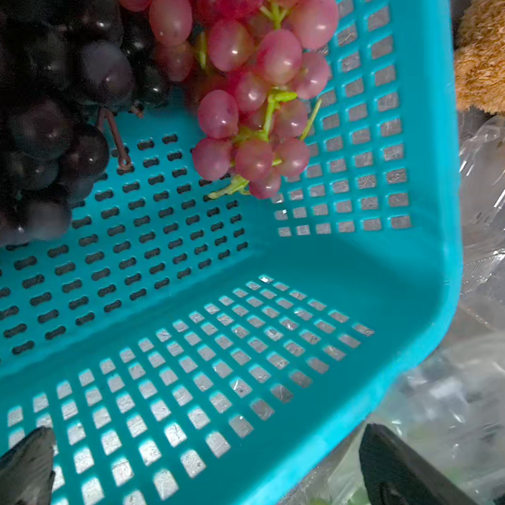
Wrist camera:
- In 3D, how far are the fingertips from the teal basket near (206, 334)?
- 0.066 metres
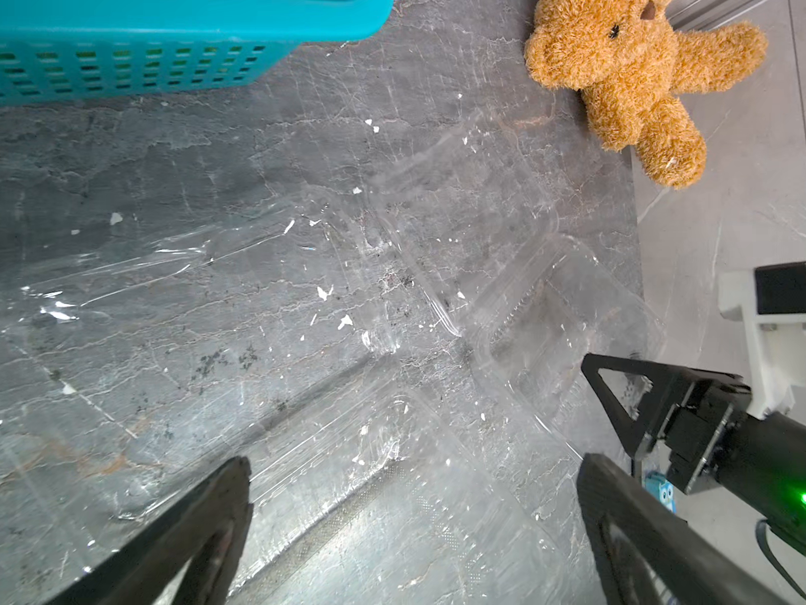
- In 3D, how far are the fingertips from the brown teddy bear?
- 0.434 metres
